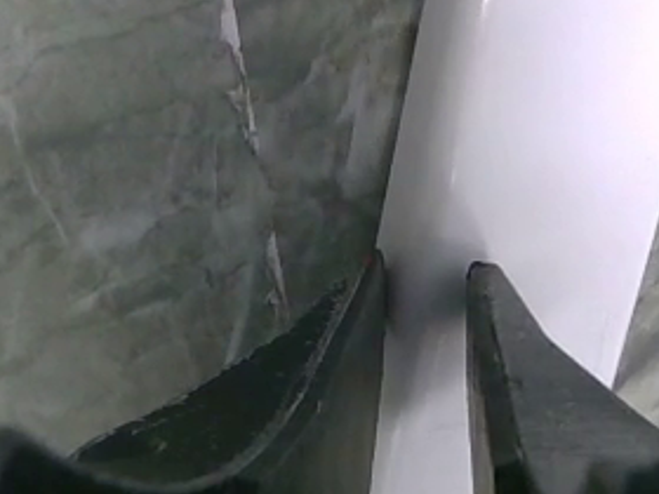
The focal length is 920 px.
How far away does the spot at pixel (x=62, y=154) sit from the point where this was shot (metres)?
0.134

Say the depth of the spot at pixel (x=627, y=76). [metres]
0.147

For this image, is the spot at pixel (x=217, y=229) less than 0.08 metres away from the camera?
No.

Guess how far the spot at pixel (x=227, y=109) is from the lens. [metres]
0.141

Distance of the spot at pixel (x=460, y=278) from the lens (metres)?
0.151

